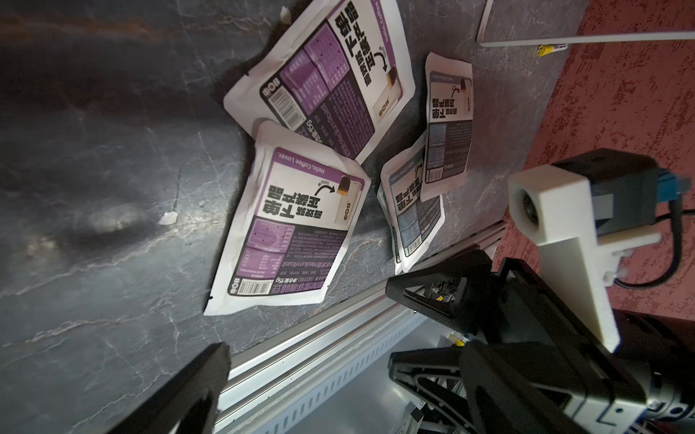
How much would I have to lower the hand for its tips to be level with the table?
The fingertips are 9.7 cm off the table.

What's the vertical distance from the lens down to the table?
The lens's height over the table is 14.1 cm.

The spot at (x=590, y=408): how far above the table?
Relative to the table, the height of the spot at (x=590, y=408) is 16.9 cm.

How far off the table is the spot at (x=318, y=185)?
Relative to the table, the height of the spot at (x=318, y=185) is 1.7 cm.

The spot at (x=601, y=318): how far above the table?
Measured up from the table, the spot at (x=601, y=318) is at 16.3 cm.

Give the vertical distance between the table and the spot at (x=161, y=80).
The spot at (x=161, y=80) is 0.0 cm above the table.

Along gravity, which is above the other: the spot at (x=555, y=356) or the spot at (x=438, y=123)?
Of the spot at (x=555, y=356) and the spot at (x=438, y=123), the spot at (x=555, y=356) is higher.

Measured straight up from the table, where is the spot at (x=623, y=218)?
Relative to the table, the height of the spot at (x=623, y=218) is 15.2 cm.

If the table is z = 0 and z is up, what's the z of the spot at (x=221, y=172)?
Measured up from the table, the spot at (x=221, y=172) is at 0.0 cm.

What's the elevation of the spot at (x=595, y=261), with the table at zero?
Relative to the table, the height of the spot at (x=595, y=261) is 15.1 cm.

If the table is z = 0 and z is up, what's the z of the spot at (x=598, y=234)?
Measured up from the table, the spot at (x=598, y=234) is at 14.7 cm.

